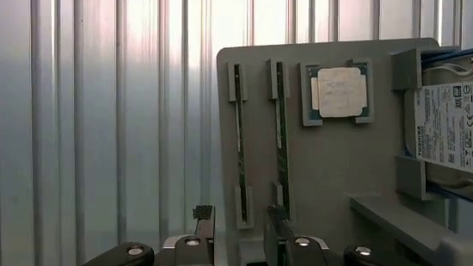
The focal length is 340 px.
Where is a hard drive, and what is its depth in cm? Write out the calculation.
Location: (453, 128)
Edges: (449, 52), (449, 193)
Span in pixels = 193 − 52 = 141 px
Actual span ≈ 10.7 cm
Distance from the camera = focal length × actual span ÷ span in pixels = 340 × 10.7 ÷ 141 = 25.8 cm
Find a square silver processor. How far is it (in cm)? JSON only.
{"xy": [341, 91], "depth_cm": 29.8}
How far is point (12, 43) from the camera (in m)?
0.318
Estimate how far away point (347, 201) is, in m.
0.312
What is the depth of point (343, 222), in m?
0.312
